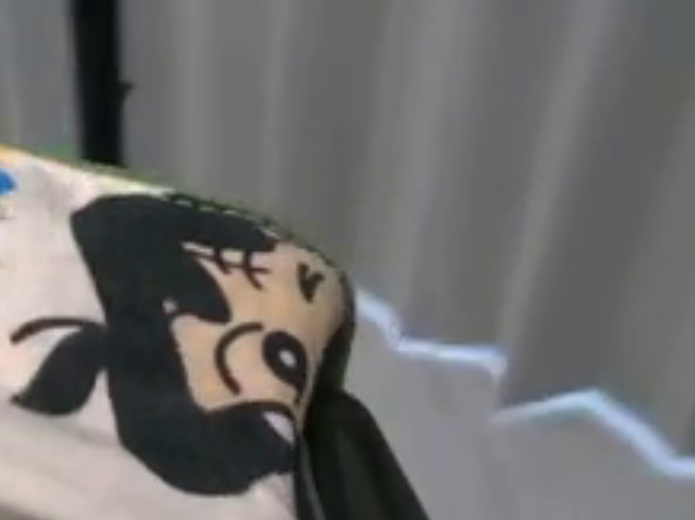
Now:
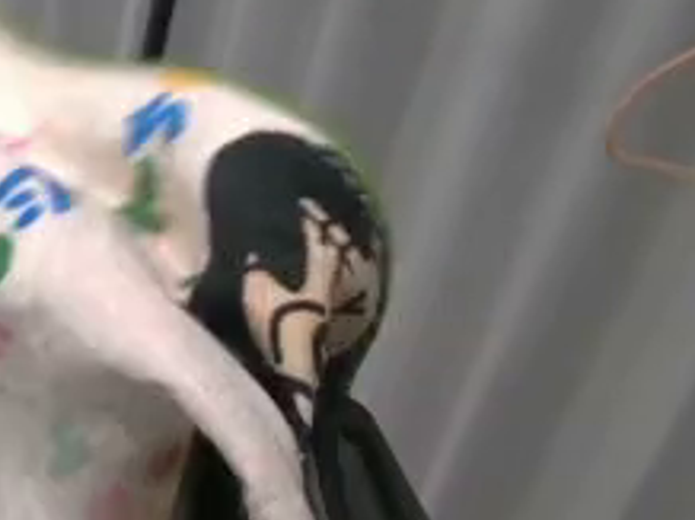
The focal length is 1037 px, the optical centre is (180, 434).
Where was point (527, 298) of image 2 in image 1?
[602, 30]
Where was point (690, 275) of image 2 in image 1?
out of view
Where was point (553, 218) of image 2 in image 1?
out of view
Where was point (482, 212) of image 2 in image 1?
out of view
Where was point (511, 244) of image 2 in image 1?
out of view
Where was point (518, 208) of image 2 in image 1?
out of view
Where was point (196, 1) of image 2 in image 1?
out of view
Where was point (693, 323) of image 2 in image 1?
out of view
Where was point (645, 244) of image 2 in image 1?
out of view
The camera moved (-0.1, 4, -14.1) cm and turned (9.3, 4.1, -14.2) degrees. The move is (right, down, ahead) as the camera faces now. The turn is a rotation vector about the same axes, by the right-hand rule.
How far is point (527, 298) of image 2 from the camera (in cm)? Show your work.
Match in image 1: (602, 30)
Lens distortion: too large to triangulate
Depth ≈ 136.7 cm
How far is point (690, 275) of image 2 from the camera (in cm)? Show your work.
Match in image 1: out of view, so can't triangulate
Depth ≈ 121.9 cm
